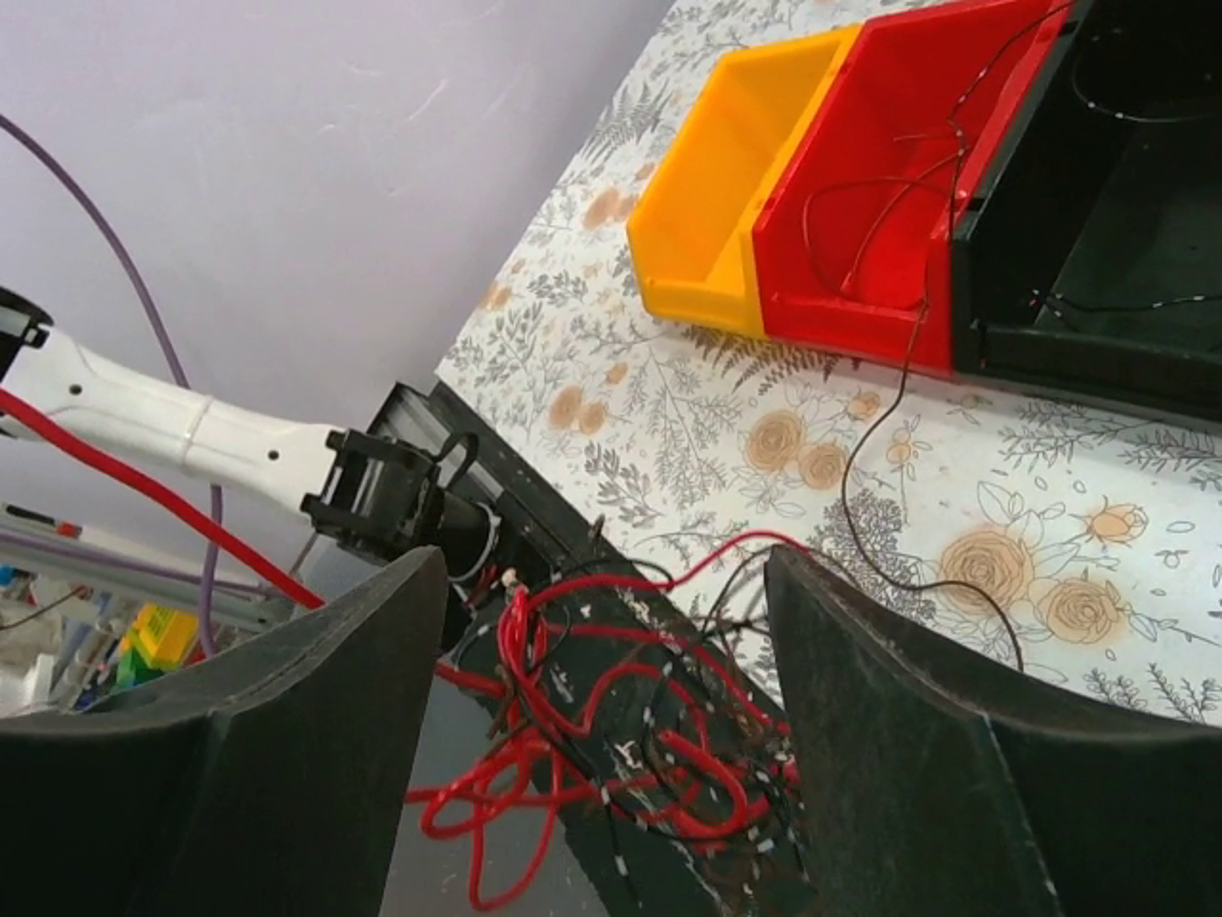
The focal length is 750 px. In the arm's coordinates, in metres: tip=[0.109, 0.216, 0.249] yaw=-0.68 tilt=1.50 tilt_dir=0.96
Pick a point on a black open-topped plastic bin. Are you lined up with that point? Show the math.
Black open-topped plastic bin: pixel (1089, 234)
Spot straight below the gripper: (1018, 765)
Gap right in the picture ≈ 0.101 m
Gap up in the picture ≈ 0.226 m
Picture right, in the arm's axes = (cos(yaw), sin(yaw)) = (cos(-0.68), sin(-0.68)) = (0.778, -0.629)
Picture up, in the arm's axes = (-sin(yaw), cos(yaw)) = (0.629, 0.778)
Move = gap right * picture right + gap up * picture up = 0.101 * (0.778, -0.629) + 0.226 * (0.629, 0.778) = (0.221, 0.112) m
Goal = tip + move = (0.109, 0.216) + (0.221, 0.112) = (0.330, 0.328) m
Length of the move = sqrt(0.221^2 + 0.112^2) = 0.248 m
Lined up (within 0.02 m)? 0.248 >= 0.02, so no
